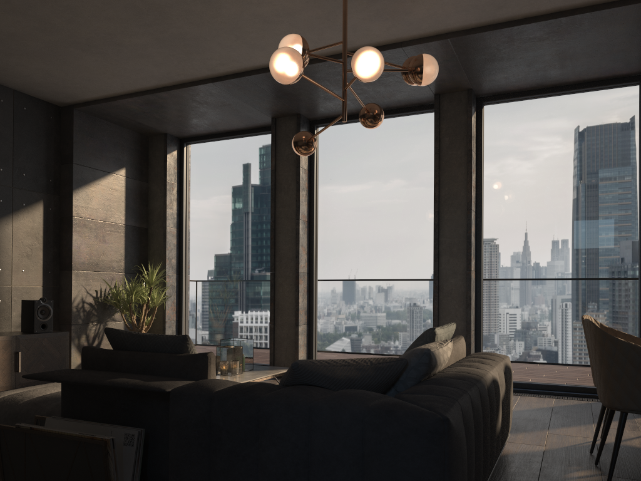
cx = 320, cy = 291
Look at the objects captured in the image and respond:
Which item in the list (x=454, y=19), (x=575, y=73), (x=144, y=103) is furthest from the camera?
(x=144, y=103)

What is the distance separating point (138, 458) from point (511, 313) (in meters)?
4.24

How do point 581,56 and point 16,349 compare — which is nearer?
point 581,56

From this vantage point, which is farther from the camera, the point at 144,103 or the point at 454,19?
the point at 144,103

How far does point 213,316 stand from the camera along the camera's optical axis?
7.12 m

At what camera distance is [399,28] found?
14.3 ft

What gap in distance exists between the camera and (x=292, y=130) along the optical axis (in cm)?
636

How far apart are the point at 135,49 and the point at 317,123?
2321mm

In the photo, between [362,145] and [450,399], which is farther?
[362,145]

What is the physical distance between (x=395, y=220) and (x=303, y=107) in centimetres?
160

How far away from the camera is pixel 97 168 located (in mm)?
6472

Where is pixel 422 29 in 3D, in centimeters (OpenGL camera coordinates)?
(81, 207, -437)

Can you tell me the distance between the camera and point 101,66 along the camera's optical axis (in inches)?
202

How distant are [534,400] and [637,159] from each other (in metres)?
2.44

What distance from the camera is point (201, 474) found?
212 centimetres

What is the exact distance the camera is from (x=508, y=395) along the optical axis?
126 inches

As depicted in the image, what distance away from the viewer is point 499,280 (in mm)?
5647

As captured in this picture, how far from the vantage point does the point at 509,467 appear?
10.1 feet

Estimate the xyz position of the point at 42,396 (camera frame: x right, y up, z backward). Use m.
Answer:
(-1.57, -0.59, -3.11)

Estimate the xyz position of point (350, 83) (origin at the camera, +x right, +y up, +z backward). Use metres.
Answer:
(0.18, 1.28, -3.40)

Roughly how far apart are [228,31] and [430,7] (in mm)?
1587

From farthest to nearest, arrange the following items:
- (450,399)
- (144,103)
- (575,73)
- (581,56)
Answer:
(144,103), (575,73), (581,56), (450,399)

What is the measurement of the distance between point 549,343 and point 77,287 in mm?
5085
